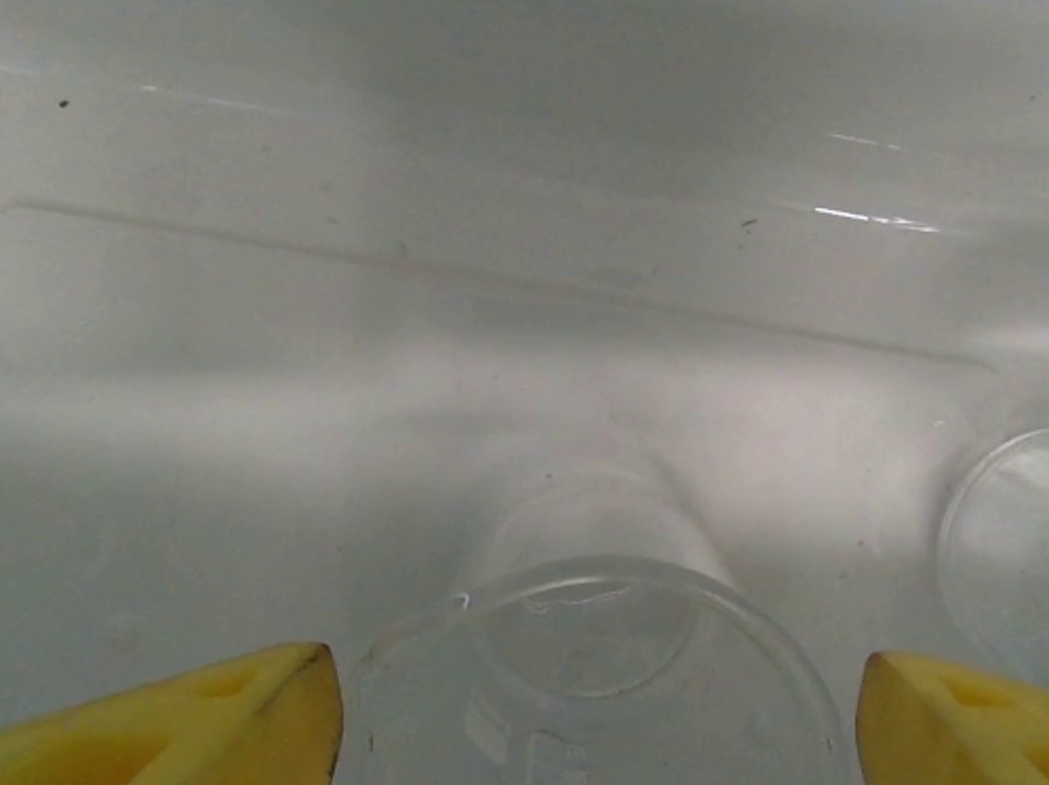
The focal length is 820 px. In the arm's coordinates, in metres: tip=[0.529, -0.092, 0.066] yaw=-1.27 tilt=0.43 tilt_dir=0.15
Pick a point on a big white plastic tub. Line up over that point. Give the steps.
Big white plastic tub: pixel (544, 142)
Where the gripper would land: (579, 582)
Error right in the picture ≈ -0.005 m
Error up in the picture ≈ 0.074 m
Picture right, in the arm's axes = (cos(yaw), sin(yaw)) = (cos(-1.27), sin(-1.27)) = (0.296, -0.955)
Picture up, in the arm's axes = (-sin(yaw), cos(yaw)) = (0.955, 0.296)
Move = error right × picture right + error up × picture up = -0.005 × (0.296, -0.955) + 0.074 × (0.955, 0.296) = (0.069, 0.027) m
Goal = tip + move = (0.529, -0.092) + (0.069, 0.027) = (0.598, -0.065) m
Distance to move = √(0.069² + 0.027²) = 0.074 m
Lined up already (within 0.02 m)? 0.074 ≥ 0.02, so no
